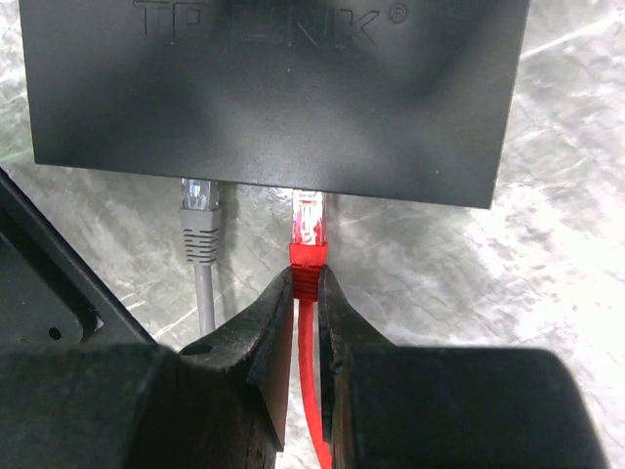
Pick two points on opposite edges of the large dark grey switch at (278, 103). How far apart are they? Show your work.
True span ~ 15.7 cm
Opposite edges: (30, 103), (509, 103)
Span in the image = 509 - 30 = 479 px
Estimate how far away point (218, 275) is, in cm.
16.5
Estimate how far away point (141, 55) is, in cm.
12.2
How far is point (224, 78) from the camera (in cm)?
11.9
